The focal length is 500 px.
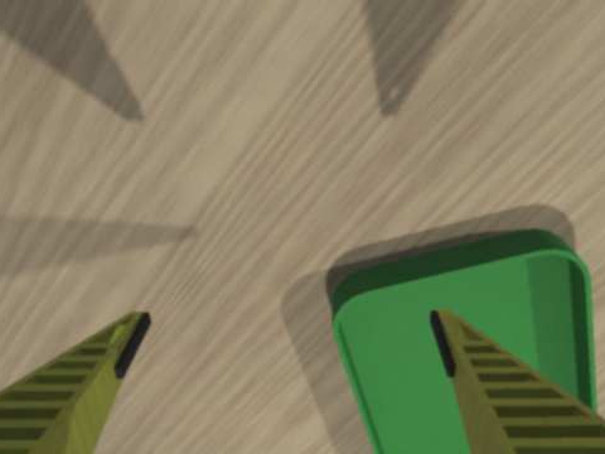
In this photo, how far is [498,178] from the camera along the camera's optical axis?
0.190 metres

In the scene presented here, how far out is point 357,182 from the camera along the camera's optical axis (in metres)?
0.192

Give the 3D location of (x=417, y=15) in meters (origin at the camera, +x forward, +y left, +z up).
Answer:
(0.165, -0.039, 0.071)

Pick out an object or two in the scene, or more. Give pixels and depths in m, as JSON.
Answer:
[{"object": "tray", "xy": [492, 300], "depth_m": 0.212}]

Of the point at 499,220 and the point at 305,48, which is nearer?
the point at 305,48

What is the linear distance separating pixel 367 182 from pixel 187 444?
0.171m

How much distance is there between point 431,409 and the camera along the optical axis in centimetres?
24.2

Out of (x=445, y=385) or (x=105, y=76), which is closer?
(x=105, y=76)

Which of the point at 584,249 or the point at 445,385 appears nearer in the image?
the point at 584,249

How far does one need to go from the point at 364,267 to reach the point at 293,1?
0.107m

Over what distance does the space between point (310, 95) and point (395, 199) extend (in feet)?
0.173

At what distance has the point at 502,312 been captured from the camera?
21.4cm

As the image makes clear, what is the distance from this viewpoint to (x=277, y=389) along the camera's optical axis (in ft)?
0.793

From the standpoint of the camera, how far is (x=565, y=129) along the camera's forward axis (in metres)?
0.181

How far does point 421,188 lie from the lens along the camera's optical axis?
7.59 inches

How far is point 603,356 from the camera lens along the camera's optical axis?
0.228 metres

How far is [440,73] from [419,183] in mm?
42

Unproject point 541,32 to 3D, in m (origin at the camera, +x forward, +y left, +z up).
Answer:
(0.166, -0.081, 0.066)
